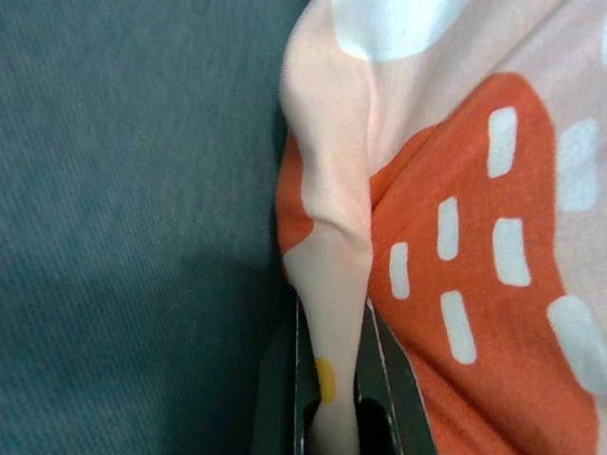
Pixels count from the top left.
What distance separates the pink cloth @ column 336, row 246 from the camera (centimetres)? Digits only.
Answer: 7.7
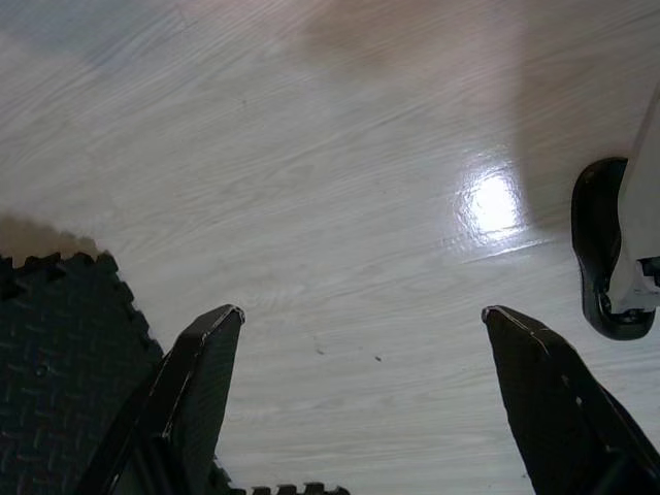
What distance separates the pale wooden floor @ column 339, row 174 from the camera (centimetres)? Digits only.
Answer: 52.1
